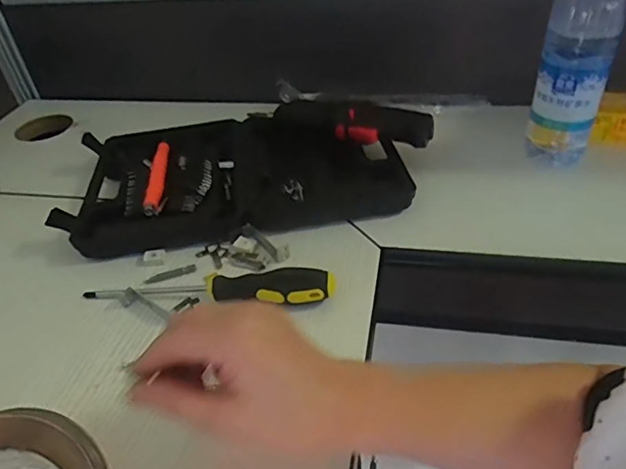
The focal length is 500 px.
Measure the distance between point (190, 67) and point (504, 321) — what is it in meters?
0.581

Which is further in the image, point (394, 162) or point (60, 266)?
point (394, 162)

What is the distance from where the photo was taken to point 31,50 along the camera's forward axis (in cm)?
76.2

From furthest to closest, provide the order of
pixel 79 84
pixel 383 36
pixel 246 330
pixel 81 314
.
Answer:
pixel 79 84
pixel 383 36
pixel 81 314
pixel 246 330

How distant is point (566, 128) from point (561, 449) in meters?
0.335

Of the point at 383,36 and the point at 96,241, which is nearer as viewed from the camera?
the point at 96,241

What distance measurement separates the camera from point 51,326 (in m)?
0.432

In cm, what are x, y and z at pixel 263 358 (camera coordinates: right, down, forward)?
(-2.4, 6.2, 24.8)

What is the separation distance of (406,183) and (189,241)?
224 millimetres

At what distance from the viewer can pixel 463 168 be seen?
55.6 centimetres

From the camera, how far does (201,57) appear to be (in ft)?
2.486

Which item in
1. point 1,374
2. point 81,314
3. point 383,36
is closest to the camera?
point 1,374

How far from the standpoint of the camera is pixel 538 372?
1.107 feet

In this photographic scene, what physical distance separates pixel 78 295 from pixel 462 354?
1.337 ft

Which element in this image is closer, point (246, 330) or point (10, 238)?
point (246, 330)

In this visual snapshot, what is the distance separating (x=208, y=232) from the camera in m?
0.495

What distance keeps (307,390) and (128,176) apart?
393 millimetres

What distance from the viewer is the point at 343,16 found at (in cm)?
65.2

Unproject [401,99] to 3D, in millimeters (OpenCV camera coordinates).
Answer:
(117, -179, 660)

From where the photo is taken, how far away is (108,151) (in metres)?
0.607

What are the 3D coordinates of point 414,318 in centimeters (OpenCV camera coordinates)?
(11.7, 9.7, 57.6)

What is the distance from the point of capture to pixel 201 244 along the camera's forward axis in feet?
1.615

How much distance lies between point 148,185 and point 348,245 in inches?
8.94
